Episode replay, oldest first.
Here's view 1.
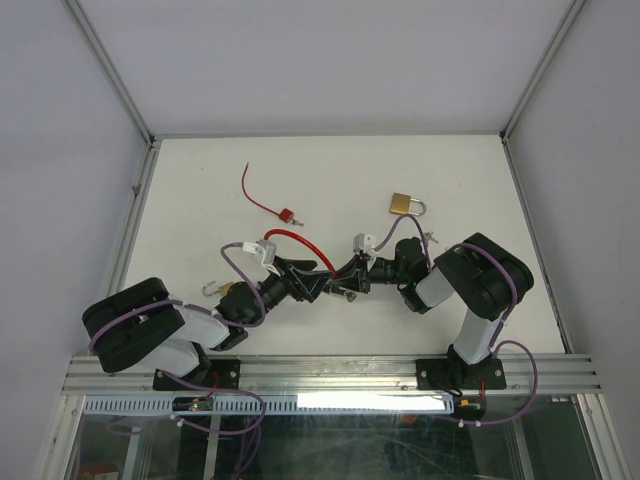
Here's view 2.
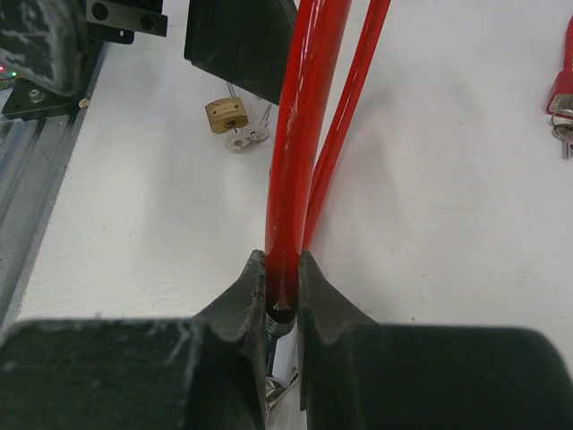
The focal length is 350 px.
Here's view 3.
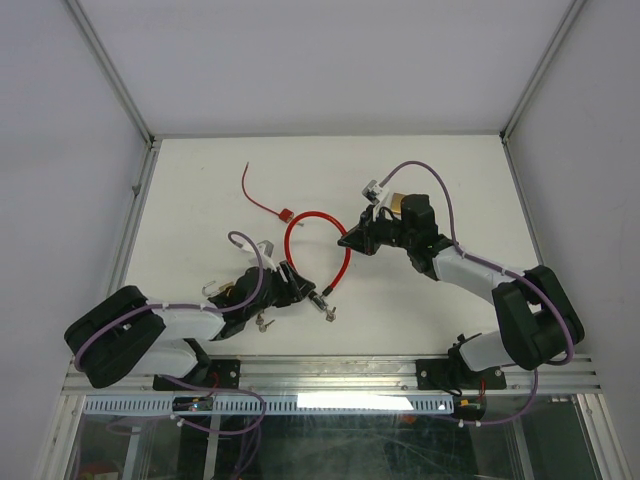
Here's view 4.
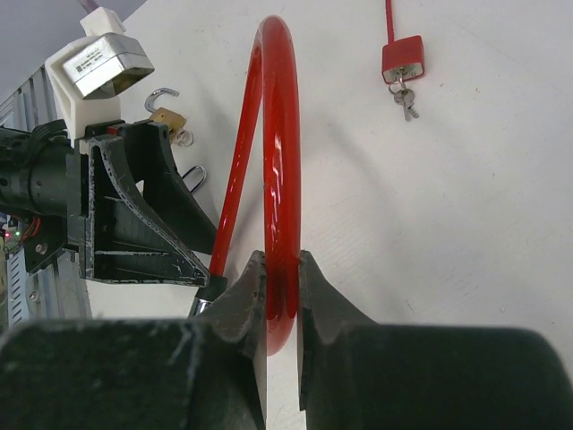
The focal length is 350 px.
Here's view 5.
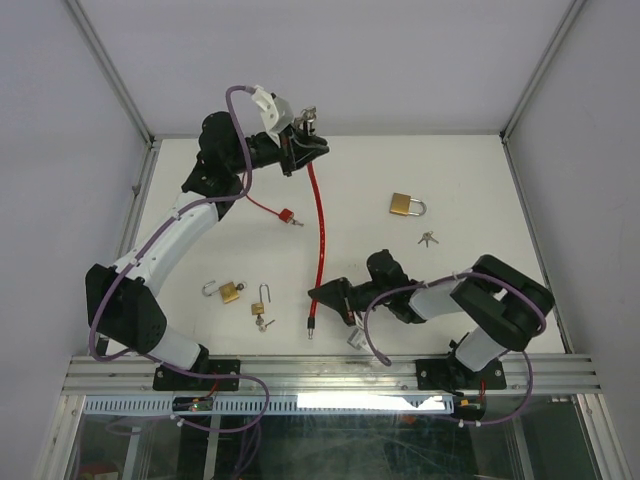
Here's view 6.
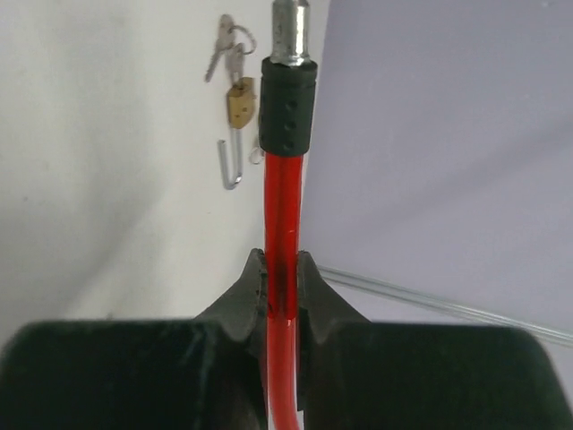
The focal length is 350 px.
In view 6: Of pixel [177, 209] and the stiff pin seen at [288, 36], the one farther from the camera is pixel [177, 209].
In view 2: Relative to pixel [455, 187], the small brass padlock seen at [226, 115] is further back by 4cm.
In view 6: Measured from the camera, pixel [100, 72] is 13cm away.
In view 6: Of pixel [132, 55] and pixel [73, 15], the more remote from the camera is pixel [132, 55].
